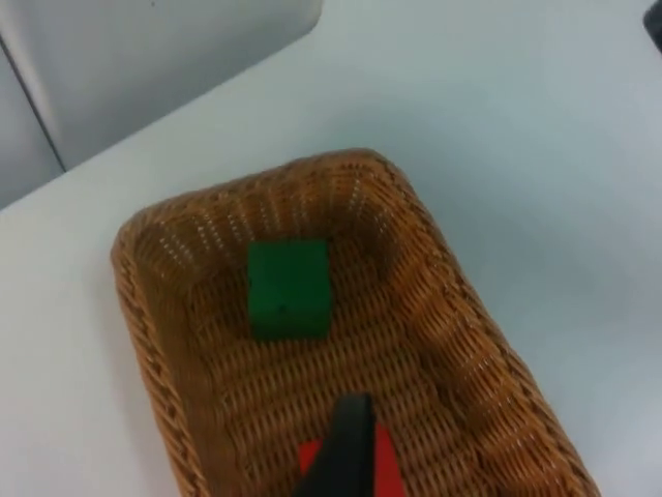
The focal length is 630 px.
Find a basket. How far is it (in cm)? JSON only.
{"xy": [464, 342], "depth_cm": 38.5}
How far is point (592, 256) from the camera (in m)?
0.480
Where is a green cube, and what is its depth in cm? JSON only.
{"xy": [288, 287], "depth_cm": 38.2}
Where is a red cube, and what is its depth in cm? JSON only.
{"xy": [386, 466], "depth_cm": 33.2}
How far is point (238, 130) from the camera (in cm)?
52.2
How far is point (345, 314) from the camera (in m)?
0.432
